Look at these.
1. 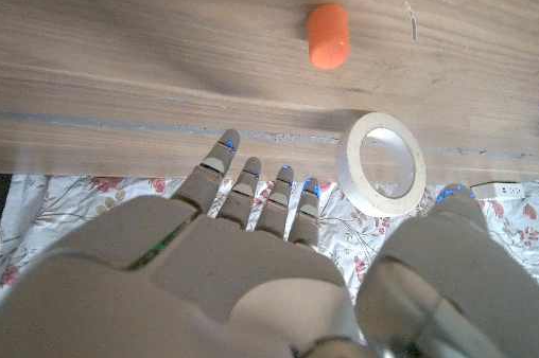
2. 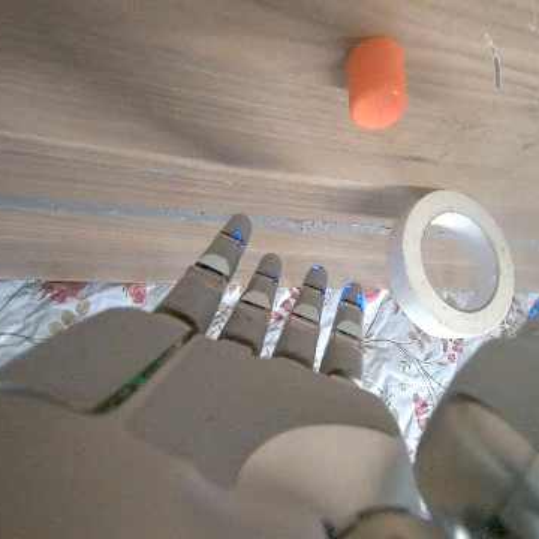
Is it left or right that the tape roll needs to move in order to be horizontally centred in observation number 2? Left.
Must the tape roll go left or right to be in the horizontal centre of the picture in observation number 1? Left.
